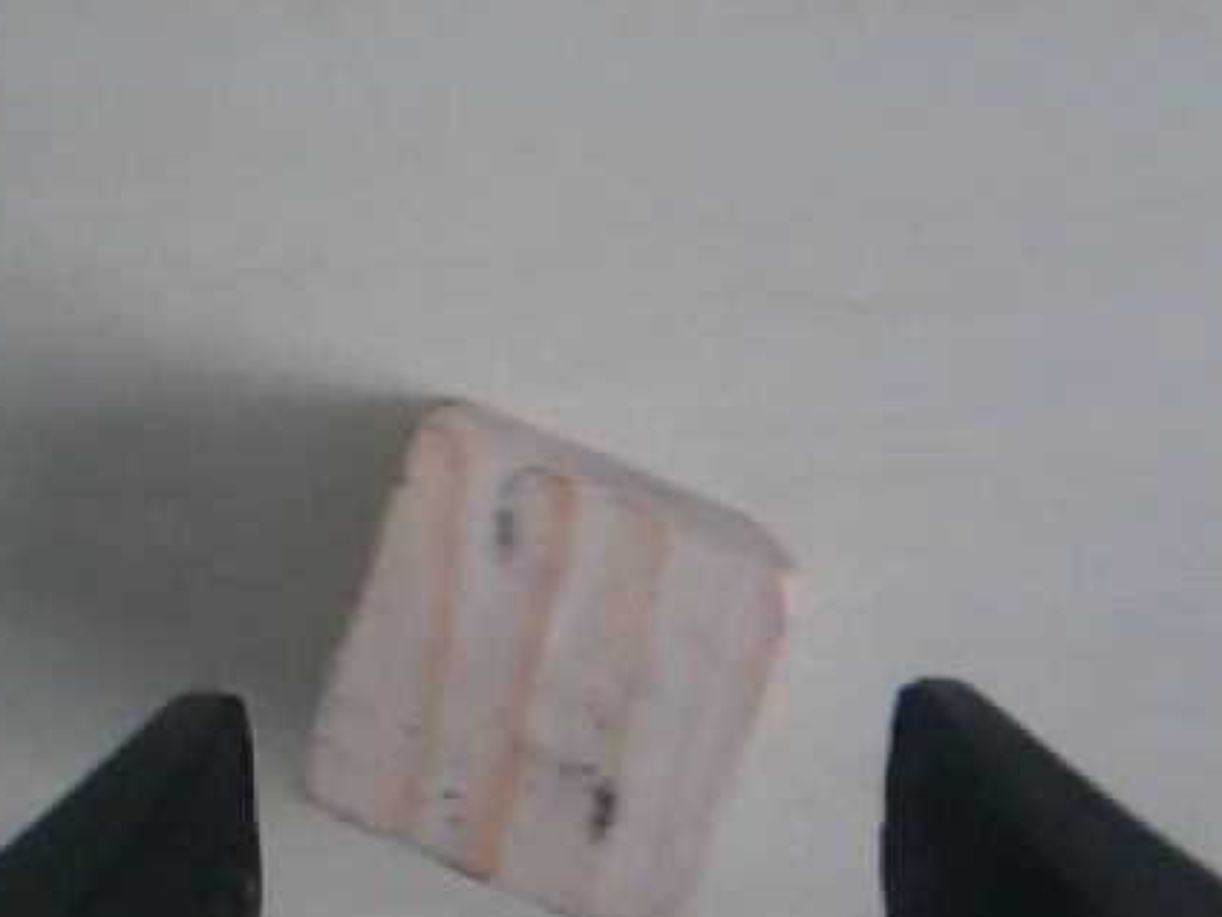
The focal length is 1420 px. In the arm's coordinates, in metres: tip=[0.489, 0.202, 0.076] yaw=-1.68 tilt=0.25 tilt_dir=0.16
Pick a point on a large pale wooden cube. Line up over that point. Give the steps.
Large pale wooden cube: at (549, 676)
Where the gripper would land: (587, 635)
Gap right in the image ≈ -0.004 m
Gap up in the image ≈ -0.006 m
Image right, in the arm's axes = (cos(yaw), sin(yaw)) = (cos(-1.68), sin(-1.68)) = (-0.109, -0.994)
Image up, in the arm's axes = (-sin(yaw), cos(yaw)) = (0.994, -0.109)
Move = gap right × image right + gap up × image up = -0.004 × (-0.109, -0.994) + (-0.006) × (0.994, -0.109) = (-0.006, 0.005) m
New position = tip + move = (0.489, 0.202) + (-0.006, 0.005) = (0.483, 0.207) m
Distance to move = √((-0.006)² + 0.005²) = 0.008 m
Lined up to begin with (within 0.02 m)? 0.008 < 0.02, so yes
